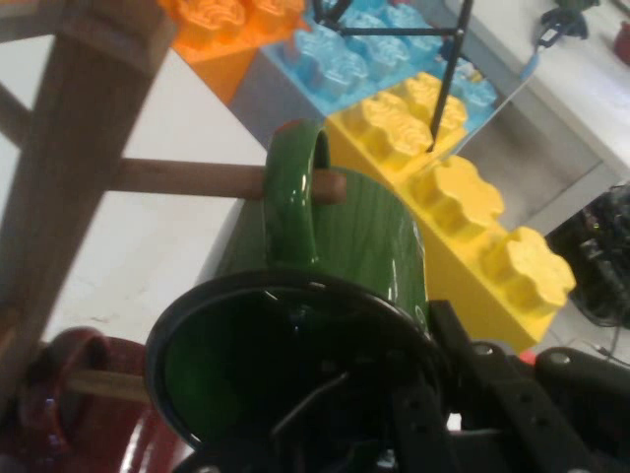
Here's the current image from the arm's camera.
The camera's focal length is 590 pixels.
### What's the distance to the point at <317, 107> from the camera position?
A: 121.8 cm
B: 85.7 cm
B: 85.7 cm

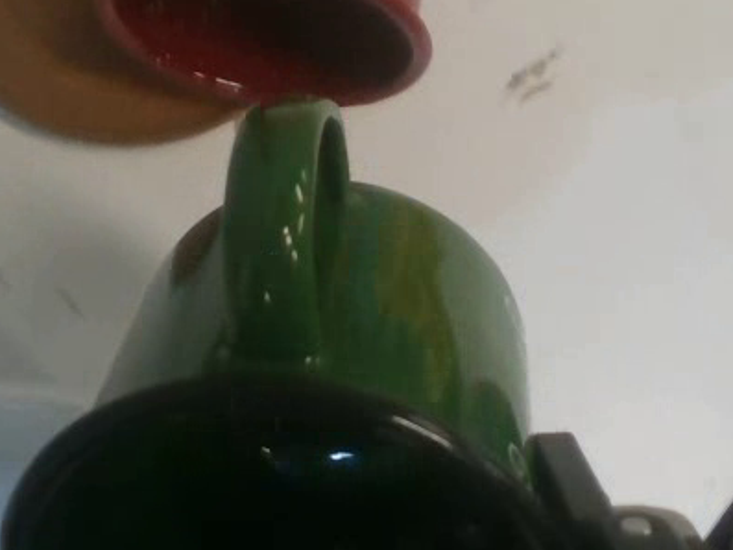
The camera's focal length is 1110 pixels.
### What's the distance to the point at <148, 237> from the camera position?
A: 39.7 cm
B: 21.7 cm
A: 39.7 cm

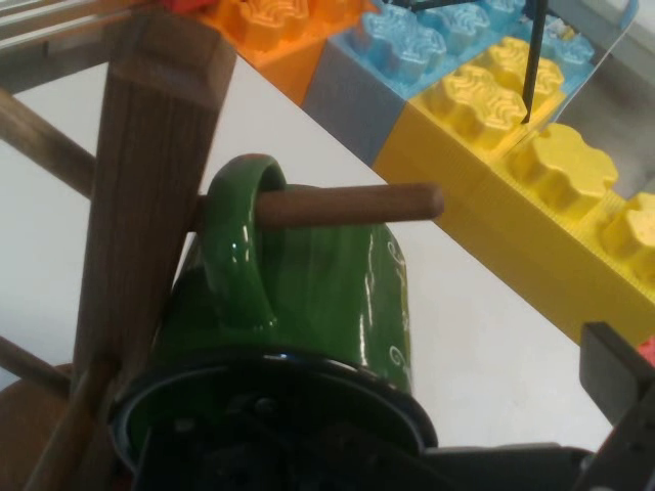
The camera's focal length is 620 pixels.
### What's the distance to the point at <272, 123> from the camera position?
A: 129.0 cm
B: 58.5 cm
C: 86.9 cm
B: 58.5 cm

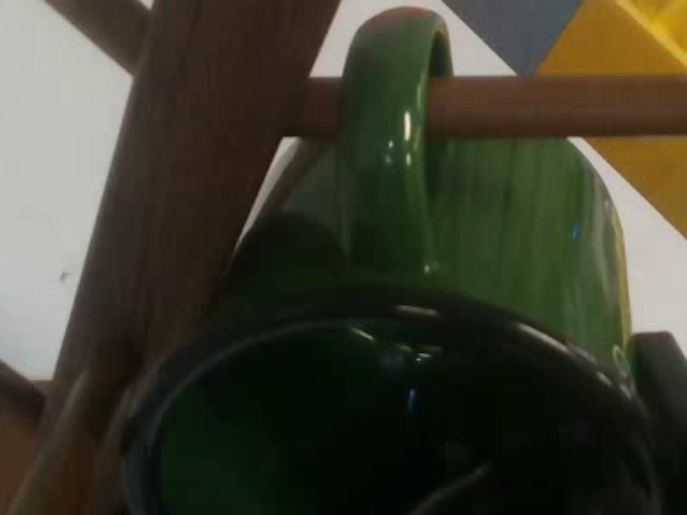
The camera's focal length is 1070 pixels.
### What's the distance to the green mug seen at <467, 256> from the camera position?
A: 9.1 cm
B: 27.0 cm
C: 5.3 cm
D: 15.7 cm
D: 15.7 cm

